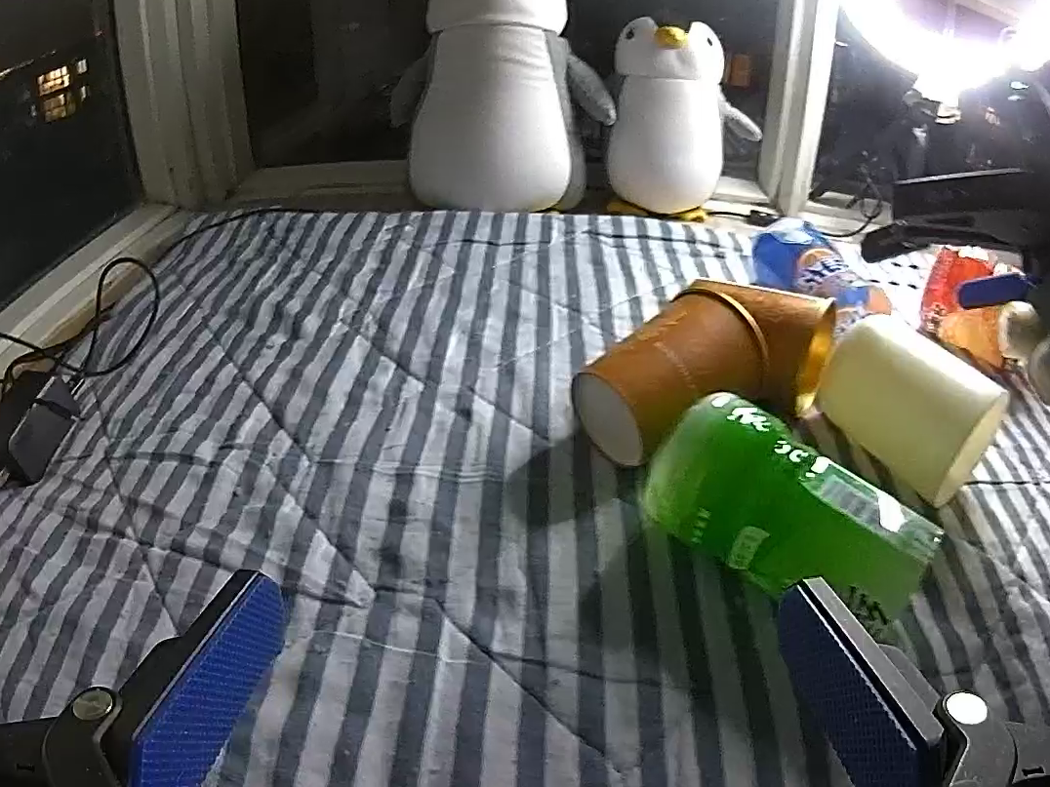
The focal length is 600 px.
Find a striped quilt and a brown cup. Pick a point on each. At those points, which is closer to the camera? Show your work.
Striped quilt: at (525, 743), depth ~ 18.6 cm
Brown cup: at (704, 343), depth ~ 28.3 cm
Comparison: 18.6 < 28.3
Answer: striped quilt
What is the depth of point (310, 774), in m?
0.171
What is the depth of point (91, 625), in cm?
20.5
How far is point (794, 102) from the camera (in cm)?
56.5
